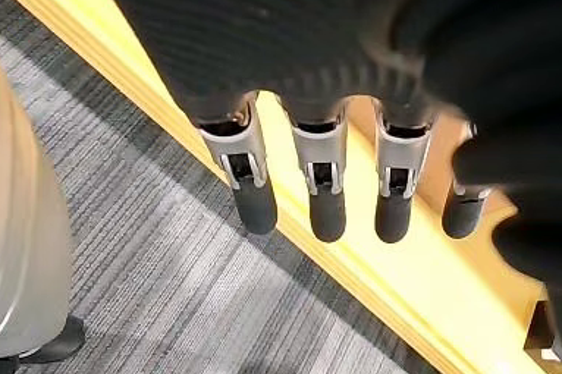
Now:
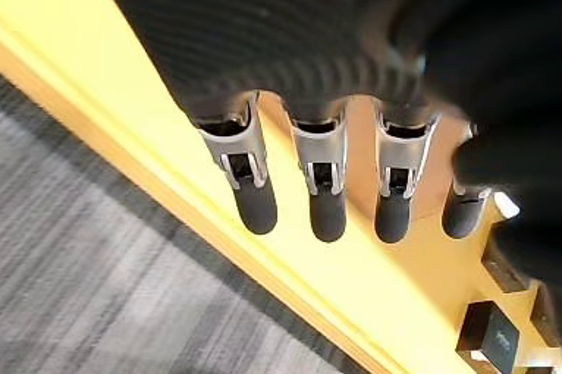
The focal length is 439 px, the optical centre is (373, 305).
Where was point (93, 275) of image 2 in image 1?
[177, 268]
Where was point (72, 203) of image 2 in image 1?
[160, 201]
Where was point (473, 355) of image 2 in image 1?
[543, 354]
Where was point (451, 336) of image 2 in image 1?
[519, 334]
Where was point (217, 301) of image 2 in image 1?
[288, 296]
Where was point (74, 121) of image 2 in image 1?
[167, 122]
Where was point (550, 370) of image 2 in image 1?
out of view
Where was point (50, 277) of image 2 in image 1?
[141, 270]
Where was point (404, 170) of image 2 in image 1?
on the gripper
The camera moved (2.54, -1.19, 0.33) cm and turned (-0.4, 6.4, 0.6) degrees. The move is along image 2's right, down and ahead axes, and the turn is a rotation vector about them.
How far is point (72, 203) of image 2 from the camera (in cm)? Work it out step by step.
In image 1: (160, 201)
Lens distortion: small
Corrected for the turn = (160, 201) rotated by (0.4, -6.4, -0.6) degrees = (94, 194)
Disparity in x = 94 − 72 = 22 px
Pixels from centre = 94 − 373 = -279 px
Depth = (focal length × move right − pixels from centre × move ahead) ÷ disparity = (439 × 2.54 − (-279) × 0.33) ÷ 22 = (1115.06 − (-92.07)) ÷ 22 = 1207.13 ÷ 22 = 54.9 cm
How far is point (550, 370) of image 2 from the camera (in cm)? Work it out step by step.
In image 1: out of view, so can't triangulate
Depth by eye ≈ 91.1 cm
